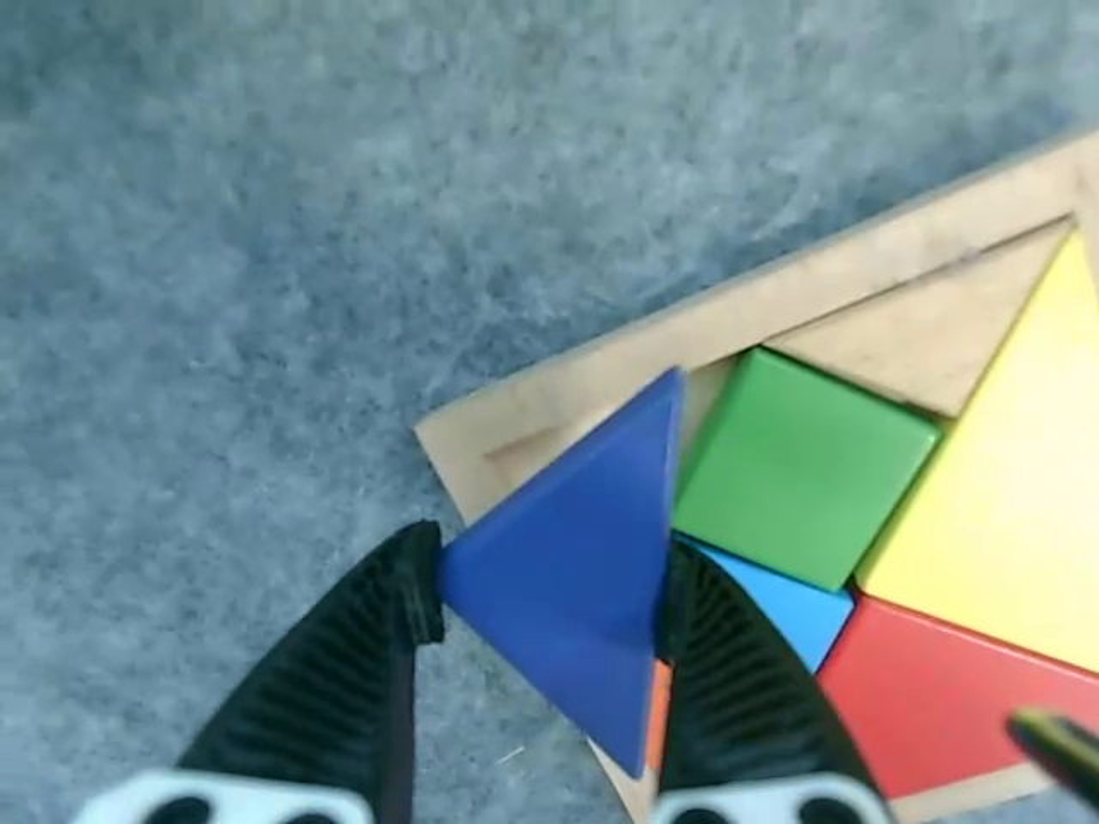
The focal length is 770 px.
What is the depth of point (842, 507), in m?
0.135
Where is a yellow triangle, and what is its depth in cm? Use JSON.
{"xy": [1013, 498], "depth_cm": 13.3}
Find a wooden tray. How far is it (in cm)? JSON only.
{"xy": [550, 414], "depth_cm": 13.6}
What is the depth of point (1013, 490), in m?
0.132
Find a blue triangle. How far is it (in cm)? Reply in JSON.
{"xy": [576, 557], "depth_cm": 11.1}
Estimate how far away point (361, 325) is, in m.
0.141
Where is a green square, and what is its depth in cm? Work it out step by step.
Position in the image: (799, 466)
Endpoints: (702, 431), (891, 513)
Size in the image = √((891 − 702)² + (513 − 431)²) = 206 px
True size ≈ 3.6 cm
Distance = focal length × true size / size in the image = 770 × 3.6 / 206 = 13.5 cm
